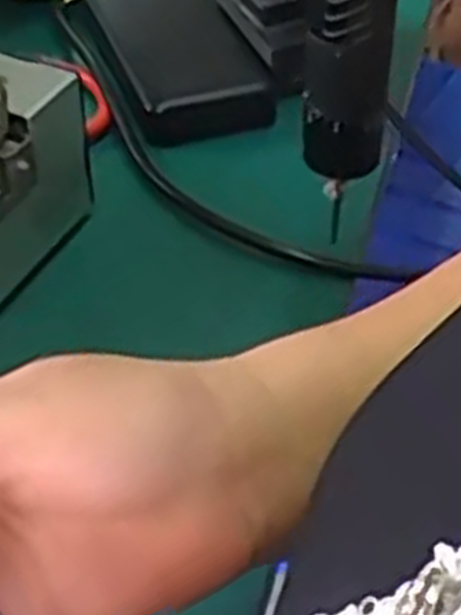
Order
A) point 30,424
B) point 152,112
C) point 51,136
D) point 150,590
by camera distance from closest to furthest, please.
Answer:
point 30,424, point 150,590, point 51,136, point 152,112

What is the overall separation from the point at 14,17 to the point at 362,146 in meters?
0.293

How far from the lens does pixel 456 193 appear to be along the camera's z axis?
4.008 feet

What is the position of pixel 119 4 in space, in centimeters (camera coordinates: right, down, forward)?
(-6.7, -18.1, 64.5)

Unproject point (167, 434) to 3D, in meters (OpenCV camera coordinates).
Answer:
(-0.016, 0.033, 0.291)

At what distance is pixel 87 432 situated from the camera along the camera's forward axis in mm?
282

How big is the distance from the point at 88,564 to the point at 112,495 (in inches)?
1.44

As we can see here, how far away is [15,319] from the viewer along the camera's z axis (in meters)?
0.479

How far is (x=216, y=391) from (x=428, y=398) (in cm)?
5.8

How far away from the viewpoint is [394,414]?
29.2cm

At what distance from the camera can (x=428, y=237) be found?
1.203 metres

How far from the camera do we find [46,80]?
1.580ft

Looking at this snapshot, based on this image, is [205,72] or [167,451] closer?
[167,451]

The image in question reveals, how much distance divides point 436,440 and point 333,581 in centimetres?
4.5

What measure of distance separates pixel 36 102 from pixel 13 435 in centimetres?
22.1

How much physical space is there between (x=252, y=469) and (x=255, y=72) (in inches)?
13.07

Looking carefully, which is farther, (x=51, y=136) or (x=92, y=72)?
(x=92, y=72)

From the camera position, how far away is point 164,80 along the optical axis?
0.575m

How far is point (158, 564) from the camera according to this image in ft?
1.017

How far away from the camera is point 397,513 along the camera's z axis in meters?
0.289

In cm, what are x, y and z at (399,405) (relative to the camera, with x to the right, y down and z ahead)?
(4.5, 2.6, 29.2)

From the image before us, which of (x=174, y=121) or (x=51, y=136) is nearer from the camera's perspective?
(x=51, y=136)

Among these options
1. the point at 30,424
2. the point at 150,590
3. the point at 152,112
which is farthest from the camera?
the point at 152,112
